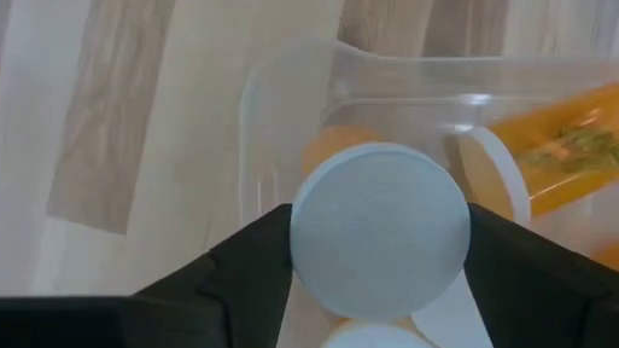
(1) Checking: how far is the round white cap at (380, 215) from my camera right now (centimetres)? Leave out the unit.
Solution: 10
